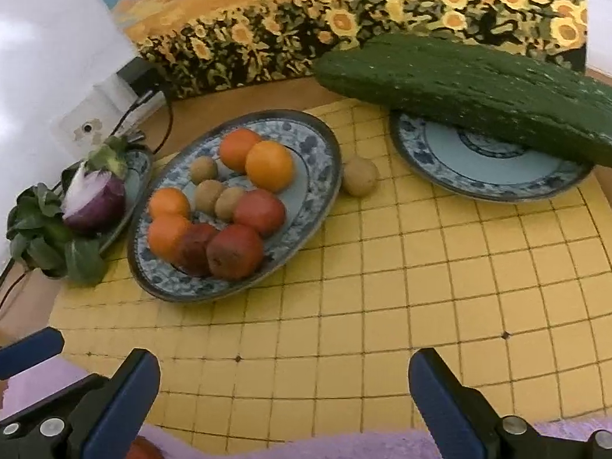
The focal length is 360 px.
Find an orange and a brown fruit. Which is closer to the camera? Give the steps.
Orange: pixel (270, 169), depth ≈ 22.9 cm
Brown fruit: pixel (234, 254), depth ≈ 19.2 cm
Compare the depths: 19.2 < 22.9
Closer: brown fruit
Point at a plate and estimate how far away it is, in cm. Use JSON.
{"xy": [306, 136], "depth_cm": 26.2}
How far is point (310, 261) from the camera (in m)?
0.21
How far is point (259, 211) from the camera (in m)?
0.21
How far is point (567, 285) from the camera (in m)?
0.14
